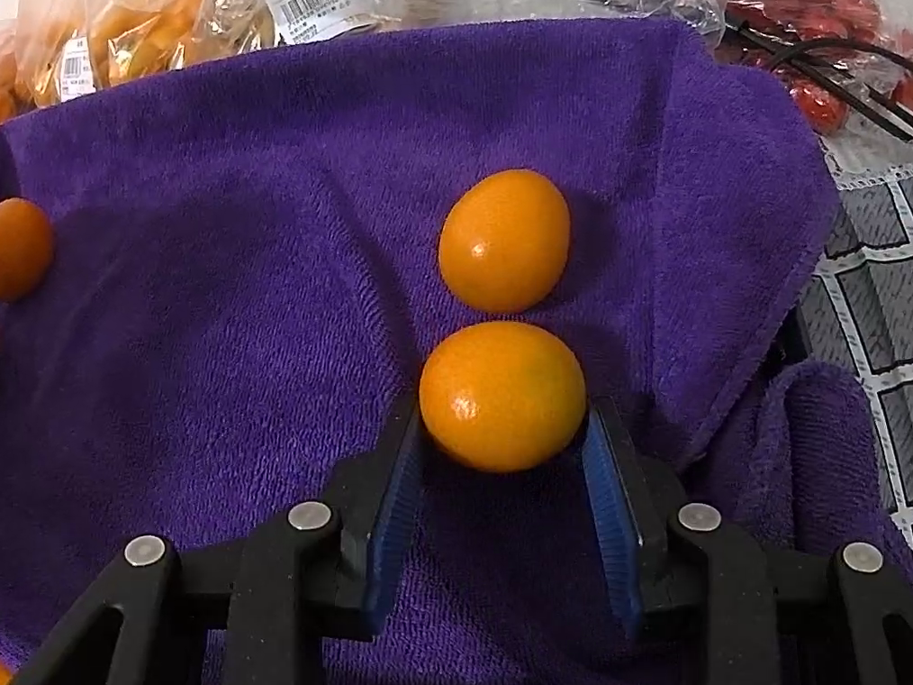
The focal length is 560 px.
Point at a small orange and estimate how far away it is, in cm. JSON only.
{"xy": [501, 391], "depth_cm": 10.1}
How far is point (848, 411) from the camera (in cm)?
8.9
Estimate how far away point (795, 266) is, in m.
0.111
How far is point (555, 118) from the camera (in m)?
0.171
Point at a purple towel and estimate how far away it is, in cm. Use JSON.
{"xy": [230, 318], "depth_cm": 15.1}
